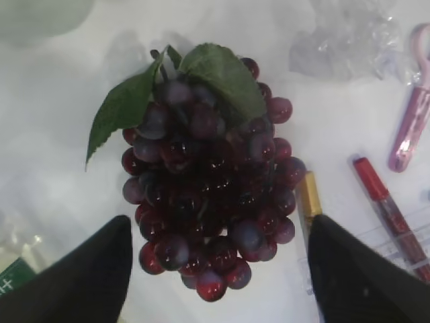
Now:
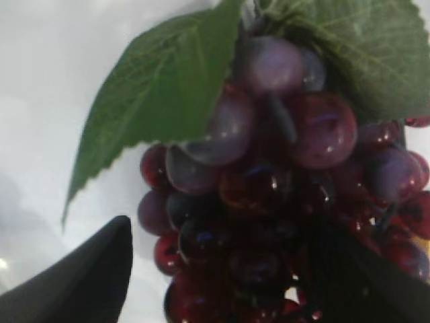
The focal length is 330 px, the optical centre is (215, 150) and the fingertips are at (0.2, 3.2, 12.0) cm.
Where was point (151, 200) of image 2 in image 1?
[130, 181]
